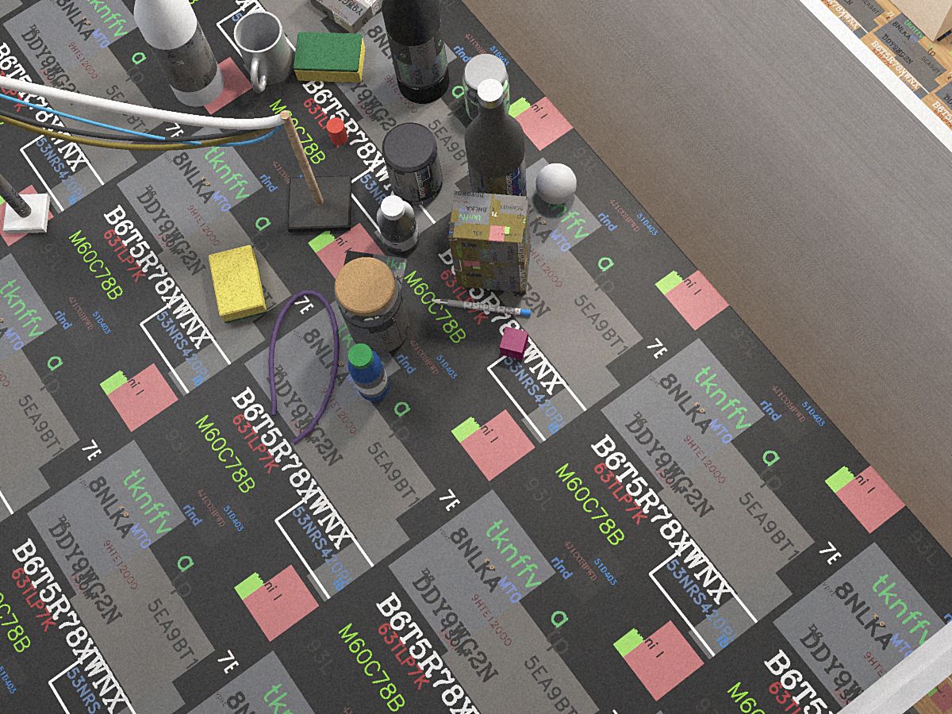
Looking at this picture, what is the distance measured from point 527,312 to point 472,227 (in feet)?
0.58

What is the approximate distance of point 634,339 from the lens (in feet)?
5.49

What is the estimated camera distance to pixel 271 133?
5.144 ft

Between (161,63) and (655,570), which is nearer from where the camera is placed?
(655,570)

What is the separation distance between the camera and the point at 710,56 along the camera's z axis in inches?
74.78

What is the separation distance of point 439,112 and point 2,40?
68.3 cm

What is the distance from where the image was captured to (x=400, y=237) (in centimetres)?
167.8

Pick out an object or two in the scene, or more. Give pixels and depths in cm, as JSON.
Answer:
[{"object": "jar", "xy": [371, 304], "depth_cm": 154.9}, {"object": "bottle", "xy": [367, 372], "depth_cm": 157.3}]

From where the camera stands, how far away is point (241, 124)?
154.2 cm

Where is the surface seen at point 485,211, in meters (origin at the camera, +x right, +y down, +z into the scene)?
(0.013, -0.183, 1.569)

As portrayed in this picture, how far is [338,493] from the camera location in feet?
5.34

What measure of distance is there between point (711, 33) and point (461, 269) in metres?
0.56

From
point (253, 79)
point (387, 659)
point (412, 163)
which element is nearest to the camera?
point (387, 659)

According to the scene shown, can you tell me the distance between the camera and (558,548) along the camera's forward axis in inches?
62.55

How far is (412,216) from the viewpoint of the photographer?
1669 mm

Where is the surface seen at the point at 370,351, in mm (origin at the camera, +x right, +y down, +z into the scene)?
(-132, -7, 1555)

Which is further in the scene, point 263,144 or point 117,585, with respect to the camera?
point 263,144

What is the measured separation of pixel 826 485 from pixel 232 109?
3.252ft
